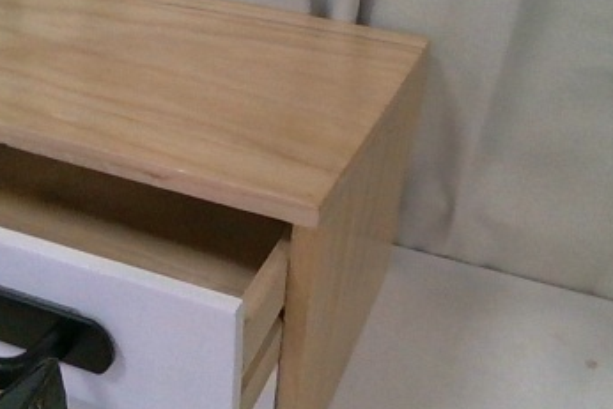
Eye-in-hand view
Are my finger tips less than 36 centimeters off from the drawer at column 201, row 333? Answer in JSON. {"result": true}
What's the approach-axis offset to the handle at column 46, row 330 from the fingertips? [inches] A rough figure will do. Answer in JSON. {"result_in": 6}
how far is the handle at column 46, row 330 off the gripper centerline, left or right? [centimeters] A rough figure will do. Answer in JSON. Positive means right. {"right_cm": -11}
